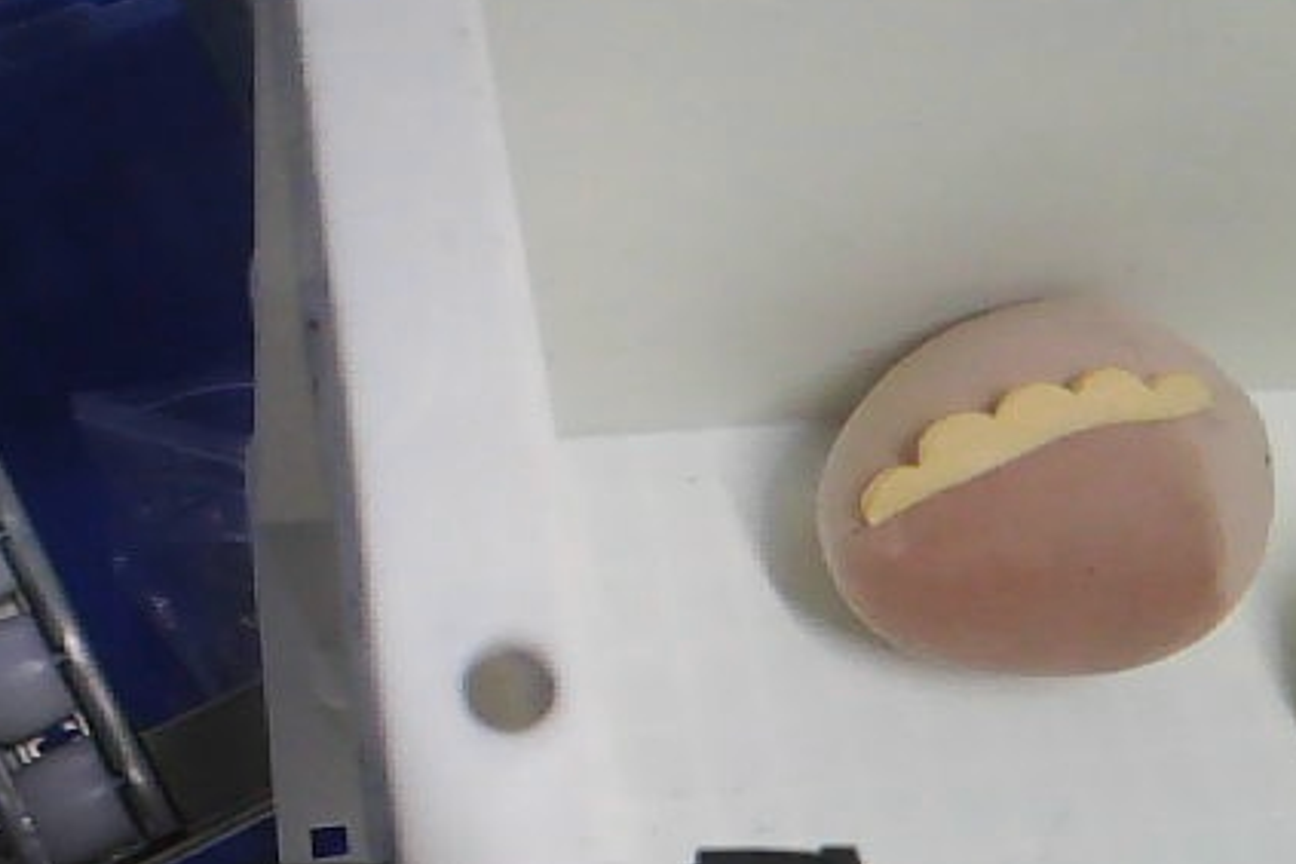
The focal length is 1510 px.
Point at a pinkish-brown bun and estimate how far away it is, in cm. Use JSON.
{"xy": [1101, 546], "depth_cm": 29.7}
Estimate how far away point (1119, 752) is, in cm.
33.5
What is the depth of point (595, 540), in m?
0.334
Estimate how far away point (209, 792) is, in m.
0.413
